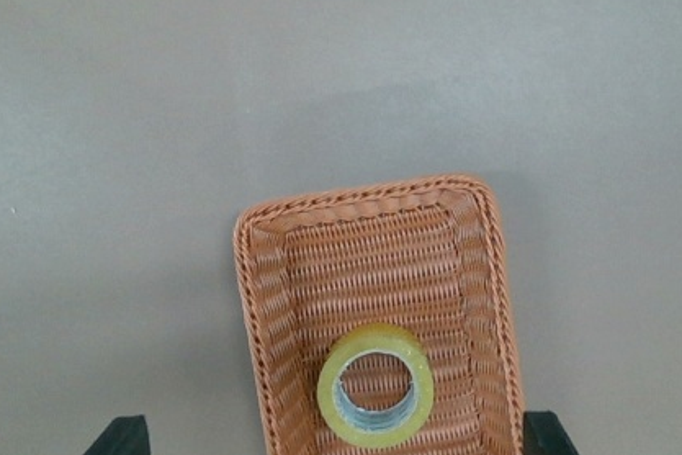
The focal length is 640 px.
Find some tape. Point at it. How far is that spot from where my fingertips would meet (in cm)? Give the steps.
Where the fingertips would meet: at (337, 424), depth ~ 16.4 cm
Tape: at (362, 427), depth ~ 62.0 cm
Forward = object depth - fingertip depth = 62.0 - 16.4 = 45.6 cm
Right of the fingertips ~ -0.5 cm
Down from the fingertips ~ 17.0 cm
Distance = sqrt(forward**2 + right**2 + down**2) = sqrt(45.6**2 + (-0.5)**2 + 17.0**2) = 48.7 cm
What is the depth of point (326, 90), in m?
0.62
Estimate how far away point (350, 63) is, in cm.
62.2
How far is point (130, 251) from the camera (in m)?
0.64
